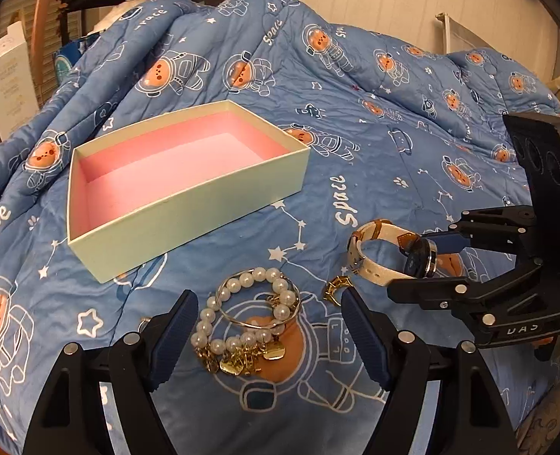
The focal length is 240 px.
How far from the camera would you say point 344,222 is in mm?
205

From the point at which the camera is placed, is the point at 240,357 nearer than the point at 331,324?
Yes

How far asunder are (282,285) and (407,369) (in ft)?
0.31

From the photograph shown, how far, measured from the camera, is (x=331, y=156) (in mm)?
279

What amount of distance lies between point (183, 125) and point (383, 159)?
26.5cm

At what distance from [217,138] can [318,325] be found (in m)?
0.25

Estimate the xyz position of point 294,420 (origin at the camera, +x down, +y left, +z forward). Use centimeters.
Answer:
(10.3, -0.9, 9.4)

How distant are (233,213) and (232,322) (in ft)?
0.28

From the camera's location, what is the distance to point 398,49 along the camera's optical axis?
44.1cm

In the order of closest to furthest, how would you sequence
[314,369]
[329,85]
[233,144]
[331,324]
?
[314,369] → [331,324] → [233,144] → [329,85]

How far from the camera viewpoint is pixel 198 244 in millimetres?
170

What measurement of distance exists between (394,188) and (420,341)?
8.88 inches

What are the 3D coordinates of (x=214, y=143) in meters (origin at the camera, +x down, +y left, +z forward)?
(-0.106, 0.081, 0.272)

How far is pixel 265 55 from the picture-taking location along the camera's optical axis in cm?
34.0

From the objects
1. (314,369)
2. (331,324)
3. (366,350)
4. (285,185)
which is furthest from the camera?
(285,185)

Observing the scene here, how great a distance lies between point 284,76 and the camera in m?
0.38

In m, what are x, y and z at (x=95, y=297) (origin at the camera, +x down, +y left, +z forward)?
(0.050, 0.130, 0.123)

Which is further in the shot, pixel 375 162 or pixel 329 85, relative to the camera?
pixel 329 85

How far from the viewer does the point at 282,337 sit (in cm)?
13.2

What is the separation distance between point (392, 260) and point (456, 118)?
1.906 ft

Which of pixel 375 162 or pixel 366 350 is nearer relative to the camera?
pixel 366 350

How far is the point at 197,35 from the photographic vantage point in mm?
250

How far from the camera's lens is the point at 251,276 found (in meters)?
0.15
